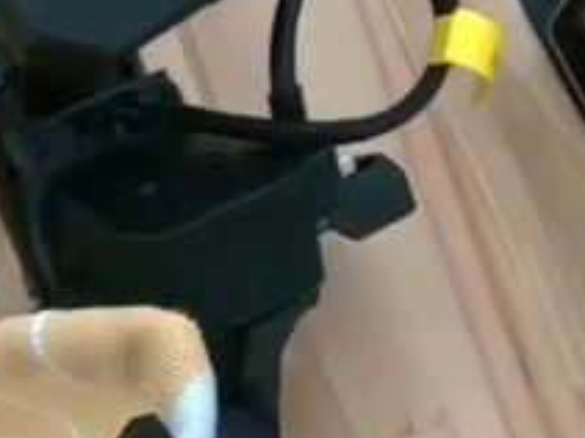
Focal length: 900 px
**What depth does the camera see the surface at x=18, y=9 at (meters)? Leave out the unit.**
0.171

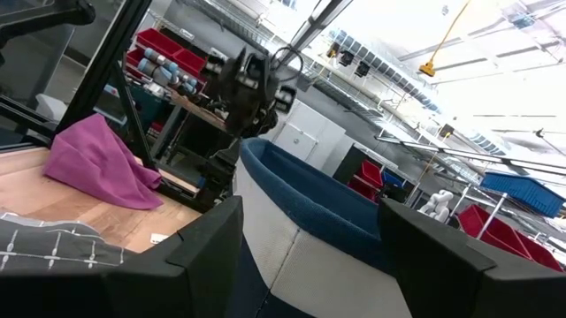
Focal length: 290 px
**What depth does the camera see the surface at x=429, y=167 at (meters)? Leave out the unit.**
4.983

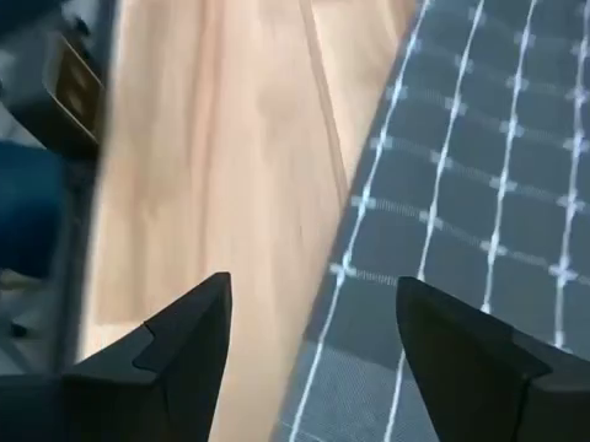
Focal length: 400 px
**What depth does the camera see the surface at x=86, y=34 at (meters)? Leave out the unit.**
0.275

